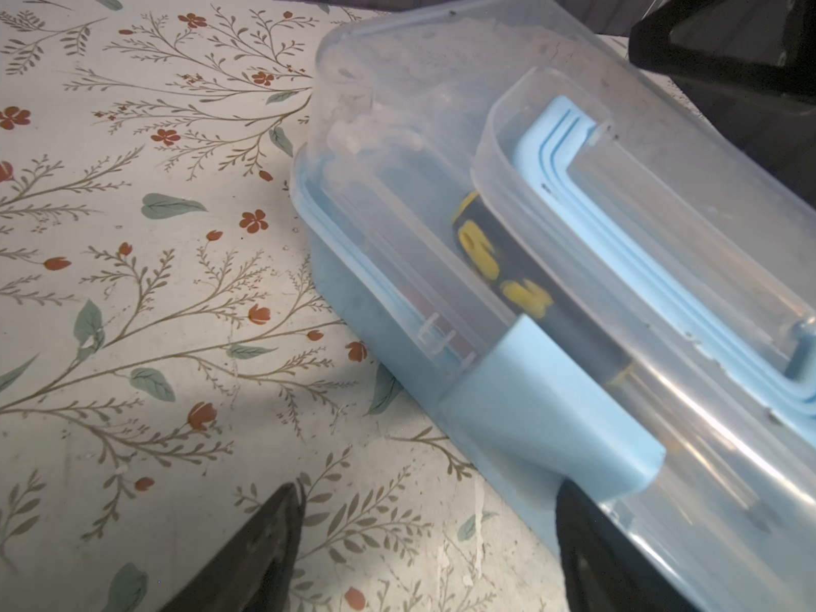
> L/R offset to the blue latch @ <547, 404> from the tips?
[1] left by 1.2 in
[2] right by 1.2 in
[2]
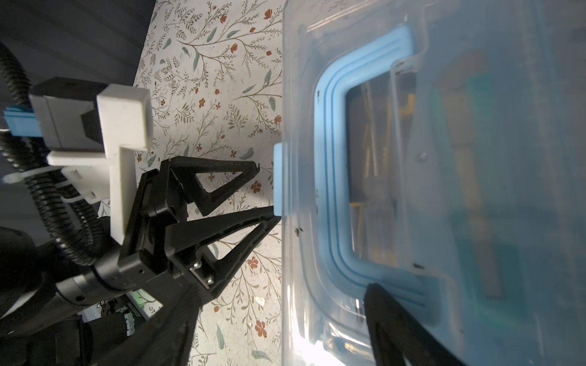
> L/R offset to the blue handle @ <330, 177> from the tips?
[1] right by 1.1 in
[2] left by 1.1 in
[1]
